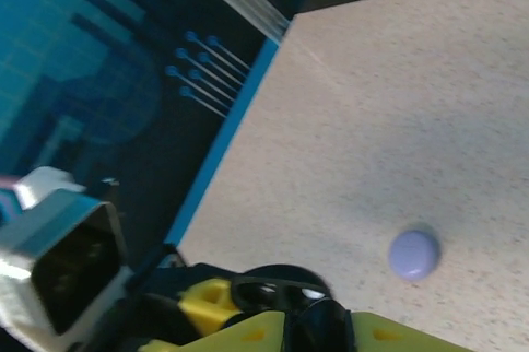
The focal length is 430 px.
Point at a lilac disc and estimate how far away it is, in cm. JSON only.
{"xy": [413, 255], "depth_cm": 40.1}
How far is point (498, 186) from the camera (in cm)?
39.5
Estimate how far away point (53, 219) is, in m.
0.157
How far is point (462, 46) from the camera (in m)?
0.500
